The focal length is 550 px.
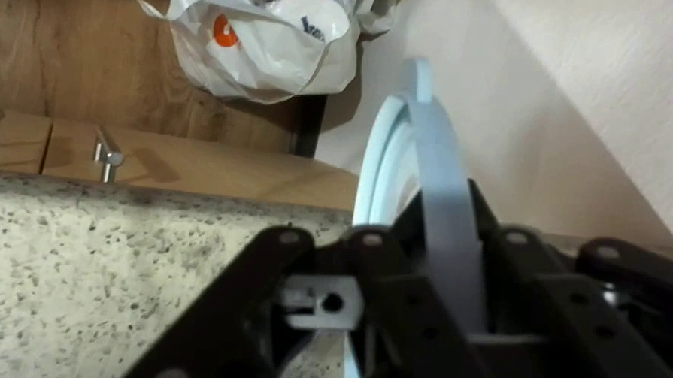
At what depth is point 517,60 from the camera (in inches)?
24.72

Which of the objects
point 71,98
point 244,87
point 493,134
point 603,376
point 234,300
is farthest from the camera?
point 71,98

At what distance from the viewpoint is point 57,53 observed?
954mm

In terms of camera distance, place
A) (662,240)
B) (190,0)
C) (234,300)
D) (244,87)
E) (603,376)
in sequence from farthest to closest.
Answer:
(244,87) > (190,0) > (662,240) > (234,300) > (603,376)

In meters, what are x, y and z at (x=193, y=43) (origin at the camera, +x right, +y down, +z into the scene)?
(-0.243, -0.248, 0.931)

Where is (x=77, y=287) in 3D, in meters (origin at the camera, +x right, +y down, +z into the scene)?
(-0.110, 0.042, 0.238)

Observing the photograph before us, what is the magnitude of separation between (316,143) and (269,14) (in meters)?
0.426

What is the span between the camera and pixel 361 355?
4.78 inches

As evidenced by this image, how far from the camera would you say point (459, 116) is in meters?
0.709

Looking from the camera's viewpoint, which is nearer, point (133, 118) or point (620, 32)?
point (620, 32)

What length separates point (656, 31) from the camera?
0.484 meters

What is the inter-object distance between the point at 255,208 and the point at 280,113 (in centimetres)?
88.8

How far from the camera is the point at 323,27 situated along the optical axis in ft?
2.332

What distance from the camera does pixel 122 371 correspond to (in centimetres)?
25.4

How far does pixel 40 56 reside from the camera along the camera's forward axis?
94.3 cm

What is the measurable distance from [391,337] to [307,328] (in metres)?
0.020

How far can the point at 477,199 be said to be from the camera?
150 millimetres

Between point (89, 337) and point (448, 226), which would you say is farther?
point (89, 337)

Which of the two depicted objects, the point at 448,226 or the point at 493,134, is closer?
the point at 448,226

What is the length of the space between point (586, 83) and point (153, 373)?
54.7cm

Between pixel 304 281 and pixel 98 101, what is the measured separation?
3.270ft

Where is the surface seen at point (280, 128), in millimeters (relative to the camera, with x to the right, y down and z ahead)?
(-117, -129, 1151)

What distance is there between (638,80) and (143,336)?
1.518 ft
